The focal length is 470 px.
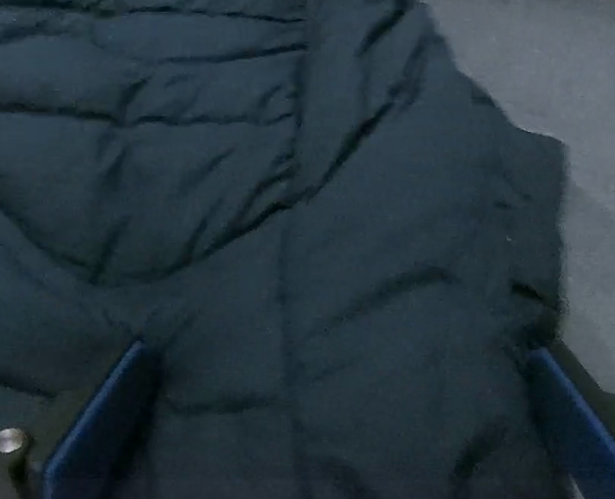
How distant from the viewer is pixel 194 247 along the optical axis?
0.139 metres

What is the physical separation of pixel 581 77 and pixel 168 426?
1.038 ft

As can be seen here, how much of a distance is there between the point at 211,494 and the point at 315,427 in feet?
0.095

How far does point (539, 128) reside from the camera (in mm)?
231

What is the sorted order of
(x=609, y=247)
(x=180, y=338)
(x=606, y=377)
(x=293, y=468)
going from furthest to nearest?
1. (x=609, y=247)
2. (x=606, y=377)
3. (x=180, y=338)
4. (x=293, y=468)

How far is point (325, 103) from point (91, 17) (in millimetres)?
161

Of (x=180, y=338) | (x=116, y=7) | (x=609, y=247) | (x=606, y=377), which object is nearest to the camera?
(x=180, y=338)

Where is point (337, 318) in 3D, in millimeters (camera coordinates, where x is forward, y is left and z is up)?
(119, -7, -18)

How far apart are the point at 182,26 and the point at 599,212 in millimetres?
231

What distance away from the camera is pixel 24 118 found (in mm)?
164

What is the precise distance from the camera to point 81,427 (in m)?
0.077

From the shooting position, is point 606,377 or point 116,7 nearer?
point 606,377

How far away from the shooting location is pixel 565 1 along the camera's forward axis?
34.3 cm

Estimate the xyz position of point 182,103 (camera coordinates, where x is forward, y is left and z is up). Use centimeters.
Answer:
(17.7, 5.1, 5.8)

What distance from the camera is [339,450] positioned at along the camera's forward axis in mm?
100

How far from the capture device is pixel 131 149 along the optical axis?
0.162 m

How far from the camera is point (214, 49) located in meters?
0.202

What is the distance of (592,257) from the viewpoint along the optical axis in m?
0.183

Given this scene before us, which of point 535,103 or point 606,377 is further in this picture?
point 535,103

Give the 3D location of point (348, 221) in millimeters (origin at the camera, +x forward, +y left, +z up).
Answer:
(137, -12, 8)

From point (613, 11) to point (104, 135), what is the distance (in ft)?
1.496

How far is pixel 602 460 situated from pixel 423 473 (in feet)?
0.129

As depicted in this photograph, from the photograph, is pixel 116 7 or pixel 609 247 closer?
pixel 609 247
